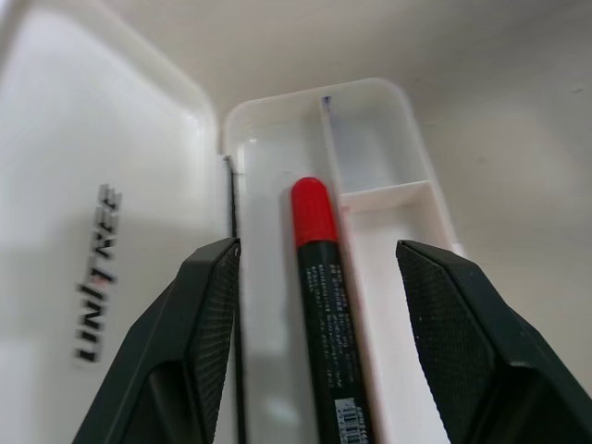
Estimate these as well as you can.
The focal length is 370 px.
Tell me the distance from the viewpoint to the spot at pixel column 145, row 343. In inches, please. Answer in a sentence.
The scene depth at the spot at pixel column 145, row 343 is 2.5 inches.
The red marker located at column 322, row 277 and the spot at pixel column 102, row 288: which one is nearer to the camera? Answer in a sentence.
Comparing the red marker located at column 322, row 277 and the spot at pixel column 102, row 288, the smaller distance from the camera belongs to the spot at pixel column 102, row 288.
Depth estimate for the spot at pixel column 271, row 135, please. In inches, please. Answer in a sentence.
The camera is separated from the spot at pixel column 271, row 135 by 7.0 inches.
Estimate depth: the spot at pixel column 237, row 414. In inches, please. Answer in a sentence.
The camera is separated from the spot at pixel column 237, row 414 by 4.9 inches.
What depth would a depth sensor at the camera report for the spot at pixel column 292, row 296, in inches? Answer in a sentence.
By my estimate, the spot at pixel column 292, row 296 is 5.8 inches from the camera.
